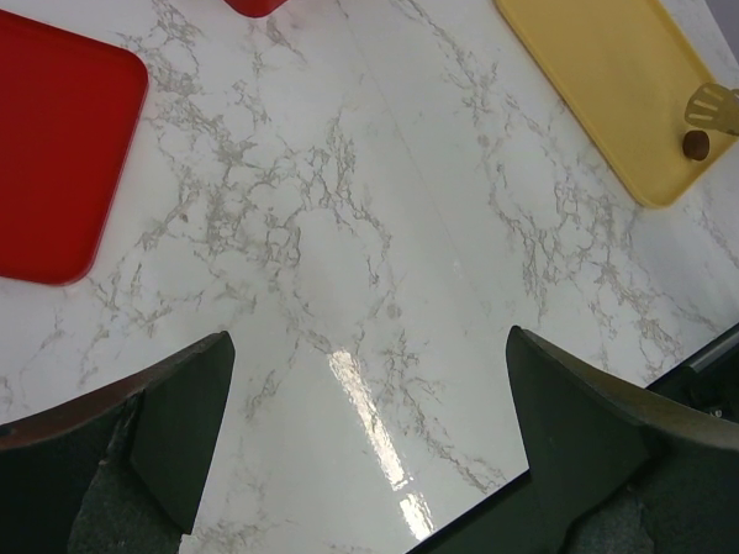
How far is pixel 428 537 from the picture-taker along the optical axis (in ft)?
1.197

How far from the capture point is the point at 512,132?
1.571 ft

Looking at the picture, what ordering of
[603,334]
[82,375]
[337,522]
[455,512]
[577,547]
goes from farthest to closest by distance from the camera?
[603,334]
[455,512]
[337,522]
[82,375]
[577,547]

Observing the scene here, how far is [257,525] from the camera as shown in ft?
1.081

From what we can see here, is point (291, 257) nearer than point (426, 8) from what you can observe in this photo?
Yes

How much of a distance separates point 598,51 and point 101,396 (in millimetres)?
613

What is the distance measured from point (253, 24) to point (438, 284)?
10.79 inches

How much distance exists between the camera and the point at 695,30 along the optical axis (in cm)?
61.4

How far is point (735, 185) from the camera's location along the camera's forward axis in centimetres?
57.1

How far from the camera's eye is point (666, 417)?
0.078 meters

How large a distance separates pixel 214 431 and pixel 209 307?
23.4cm

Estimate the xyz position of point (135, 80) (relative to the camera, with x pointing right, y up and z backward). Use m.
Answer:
(-0.179, 0.150, -0.368)

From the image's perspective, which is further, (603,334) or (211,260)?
(603,334)

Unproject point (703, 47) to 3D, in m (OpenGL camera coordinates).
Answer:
(0.427, 0.293, -0.611)

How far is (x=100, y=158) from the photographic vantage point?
0.348 m

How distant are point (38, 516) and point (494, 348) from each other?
387 millimetres

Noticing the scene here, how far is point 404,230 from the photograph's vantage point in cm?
41.6

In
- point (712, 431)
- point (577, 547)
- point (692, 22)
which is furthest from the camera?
point (692, 22)

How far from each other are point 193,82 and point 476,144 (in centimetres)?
25.6

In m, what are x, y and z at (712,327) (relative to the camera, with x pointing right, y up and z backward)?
(0.366, -0.054, -0.508)

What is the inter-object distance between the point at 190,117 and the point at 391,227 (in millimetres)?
182

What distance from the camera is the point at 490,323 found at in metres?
0.422

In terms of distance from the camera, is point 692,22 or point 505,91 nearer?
point 505,91
